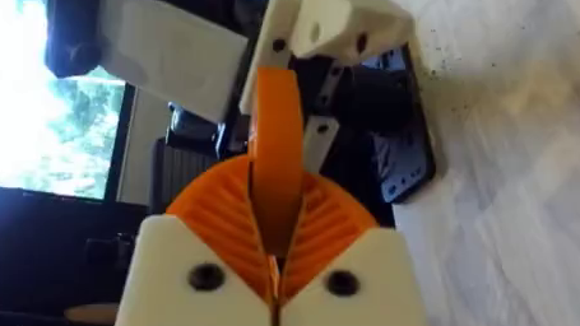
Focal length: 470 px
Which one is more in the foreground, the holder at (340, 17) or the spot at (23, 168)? the holder at (340, 17)
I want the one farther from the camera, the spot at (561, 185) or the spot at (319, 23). the spot at (561, 185)
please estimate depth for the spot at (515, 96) roughly 349 mm
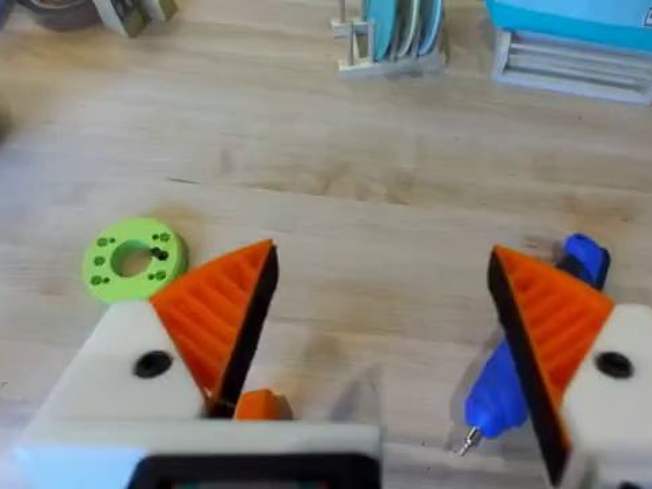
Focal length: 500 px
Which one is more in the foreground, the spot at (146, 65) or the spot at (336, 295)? the spot at (336, 295)
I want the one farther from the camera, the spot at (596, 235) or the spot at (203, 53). the spot at (203, 53)
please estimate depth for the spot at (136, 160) roughly 548 mm
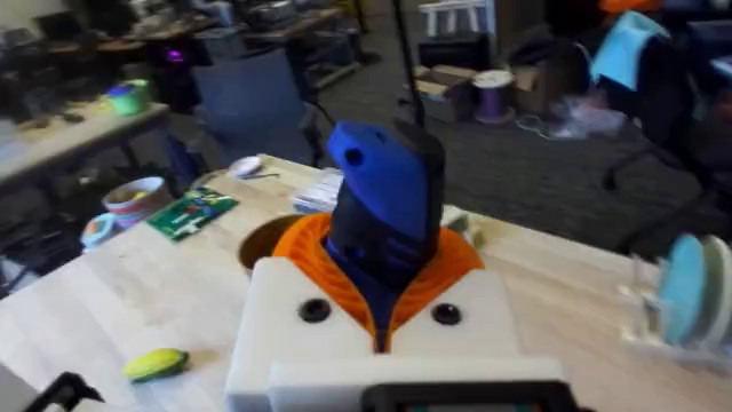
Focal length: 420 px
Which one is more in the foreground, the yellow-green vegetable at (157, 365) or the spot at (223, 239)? the yellow-green vegetable at (157, 365)
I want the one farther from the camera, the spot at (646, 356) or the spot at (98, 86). the spot at (98, 86)
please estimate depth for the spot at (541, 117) roughly 3138 mm
